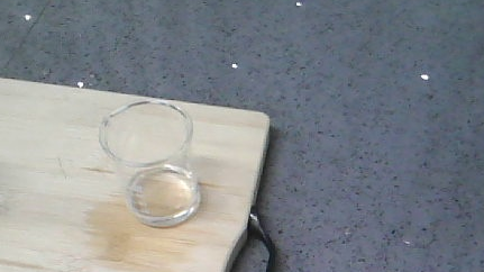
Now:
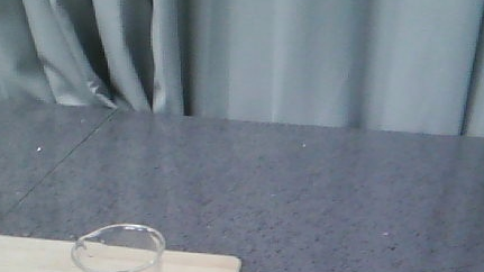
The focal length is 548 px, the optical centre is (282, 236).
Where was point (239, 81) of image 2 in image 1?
out of view
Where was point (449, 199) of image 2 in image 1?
out of view
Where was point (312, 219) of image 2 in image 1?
[346, 57]
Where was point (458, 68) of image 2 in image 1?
out of view
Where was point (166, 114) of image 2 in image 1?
out of view
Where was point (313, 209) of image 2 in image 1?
[348, 43]
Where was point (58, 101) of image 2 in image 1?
out of view
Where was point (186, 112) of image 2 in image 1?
out of view
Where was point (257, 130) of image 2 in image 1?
out of view
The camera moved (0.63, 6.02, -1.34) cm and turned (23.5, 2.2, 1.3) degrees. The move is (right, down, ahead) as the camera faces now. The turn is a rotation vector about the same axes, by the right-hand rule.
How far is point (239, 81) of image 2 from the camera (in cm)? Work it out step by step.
Same point in image 1: out of view, so can't triangulate
Estimated depth: about 69.1 cm
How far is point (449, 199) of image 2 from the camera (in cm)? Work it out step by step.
Same point in image 1: out of view, so can't triangulate
Estimated depth: about 52.6 cm
